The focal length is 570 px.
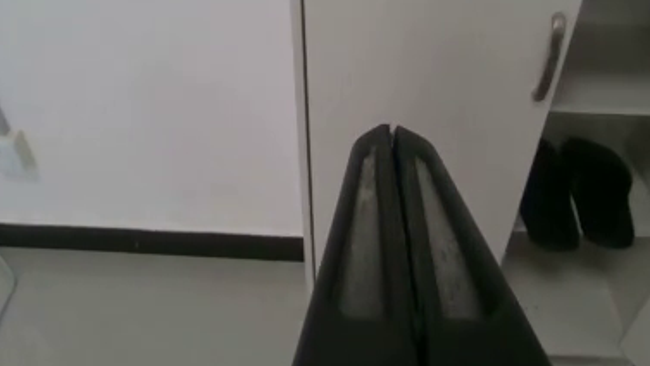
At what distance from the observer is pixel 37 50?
997 mm

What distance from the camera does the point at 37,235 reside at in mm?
1331

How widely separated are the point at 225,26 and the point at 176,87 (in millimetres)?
161

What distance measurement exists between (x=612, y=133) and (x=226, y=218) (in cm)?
80.6

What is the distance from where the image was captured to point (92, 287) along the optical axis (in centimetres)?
128.8

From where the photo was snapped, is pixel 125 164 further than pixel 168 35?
Yes

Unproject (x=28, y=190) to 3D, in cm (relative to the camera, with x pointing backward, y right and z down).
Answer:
(-124.5, -64.3, 1.6)

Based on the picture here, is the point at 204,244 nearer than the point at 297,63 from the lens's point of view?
No

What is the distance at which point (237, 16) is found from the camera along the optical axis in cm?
91.8

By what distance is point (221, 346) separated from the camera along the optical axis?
1.188m

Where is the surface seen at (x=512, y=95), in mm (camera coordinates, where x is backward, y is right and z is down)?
(-619, 208, -97)

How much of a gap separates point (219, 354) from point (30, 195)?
54.2cm

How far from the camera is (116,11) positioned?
93.3 centimetres

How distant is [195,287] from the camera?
50.47 inches

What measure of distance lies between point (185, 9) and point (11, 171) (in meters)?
0.554

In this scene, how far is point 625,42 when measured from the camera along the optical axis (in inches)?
33.14

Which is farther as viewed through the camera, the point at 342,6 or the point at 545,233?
the point at 545,233

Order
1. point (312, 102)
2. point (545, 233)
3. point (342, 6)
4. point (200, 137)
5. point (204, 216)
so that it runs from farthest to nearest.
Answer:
point (204, 216) > point (200, 137) > point (545, 233) > point (312, 102) > point (342, 6)

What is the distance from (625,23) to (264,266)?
2.885 feet

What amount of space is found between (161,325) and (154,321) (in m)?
0.019

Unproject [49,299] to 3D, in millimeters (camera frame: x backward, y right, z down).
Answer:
(-1271, -609, 256)

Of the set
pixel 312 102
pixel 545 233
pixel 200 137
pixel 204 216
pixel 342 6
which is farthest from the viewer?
pixel 204 216

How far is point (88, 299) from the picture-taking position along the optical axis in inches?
49.92
